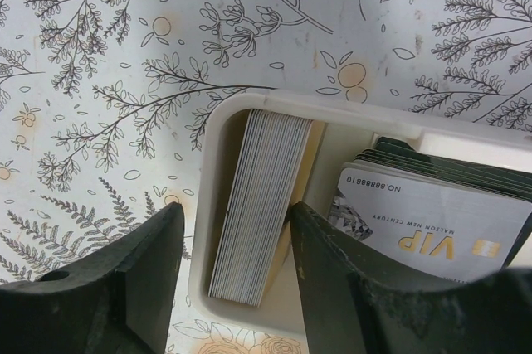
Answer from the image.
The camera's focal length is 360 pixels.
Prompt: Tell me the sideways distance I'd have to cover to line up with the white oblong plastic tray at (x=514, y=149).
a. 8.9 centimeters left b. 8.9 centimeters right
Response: b.

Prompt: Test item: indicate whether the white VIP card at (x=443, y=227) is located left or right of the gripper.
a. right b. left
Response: a.

